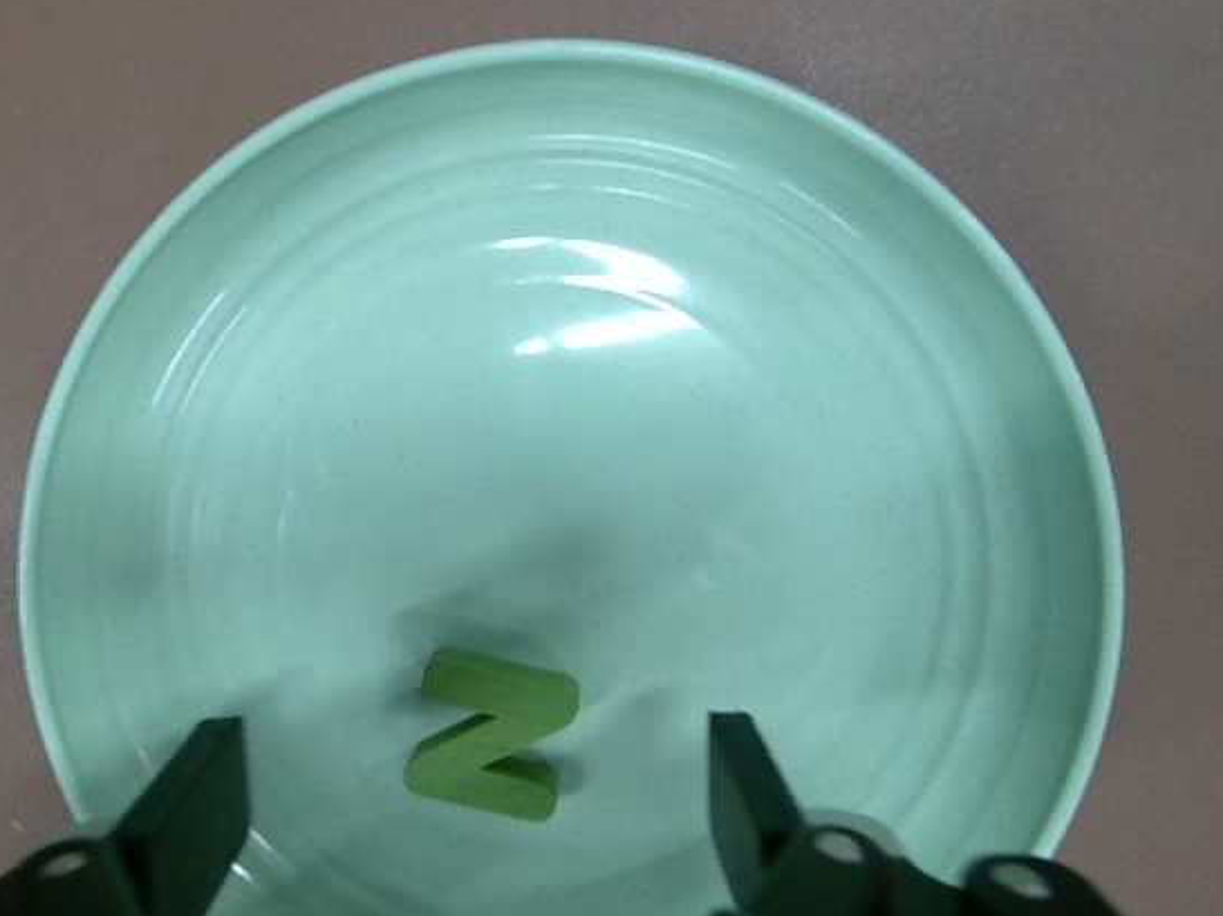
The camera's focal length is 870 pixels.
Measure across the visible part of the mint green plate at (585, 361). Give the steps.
Actual size: about 19.1 cm
Opposite edges: (27, 499), (1112, 499)
Size in pixels = 1112 - 27 = 1085 px
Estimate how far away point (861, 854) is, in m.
0.104
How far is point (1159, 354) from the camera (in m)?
0.170
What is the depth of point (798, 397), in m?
0.170
